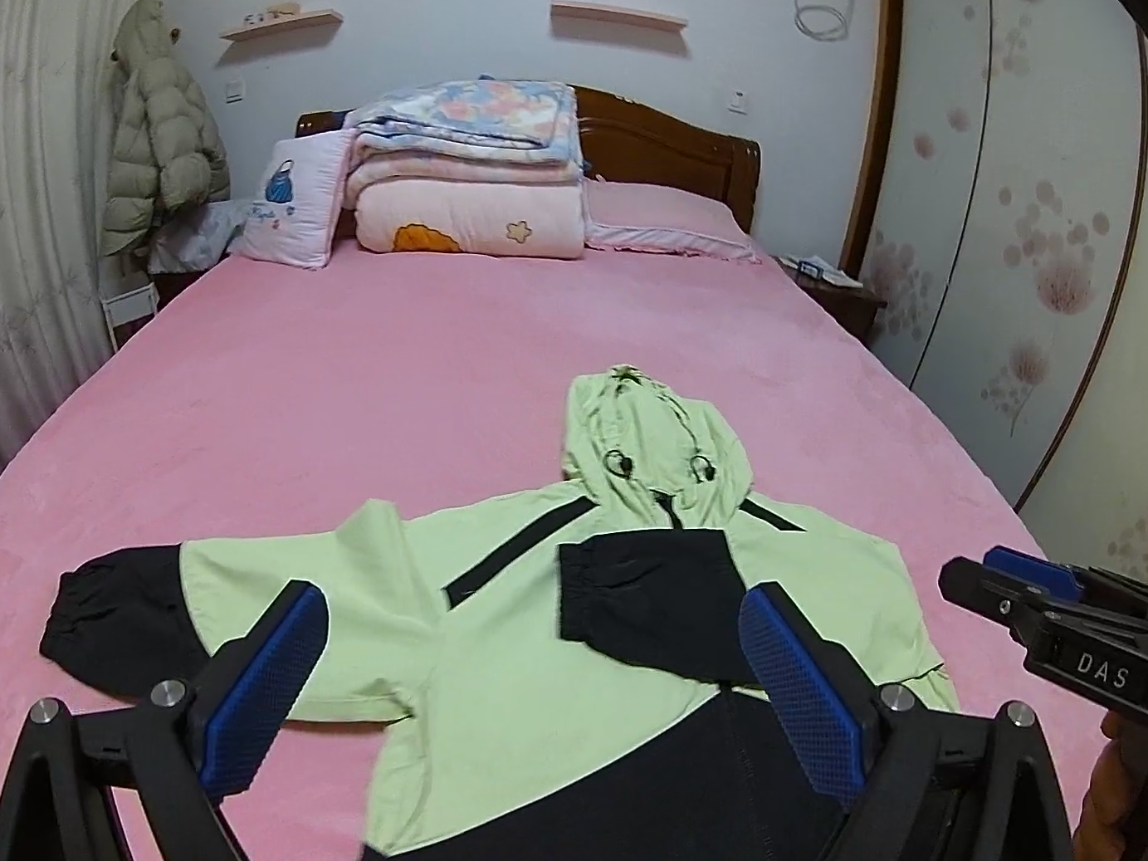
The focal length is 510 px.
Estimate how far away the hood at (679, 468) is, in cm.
63.0
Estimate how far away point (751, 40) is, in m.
1.404
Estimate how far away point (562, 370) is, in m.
0.820
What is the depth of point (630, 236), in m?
1.466
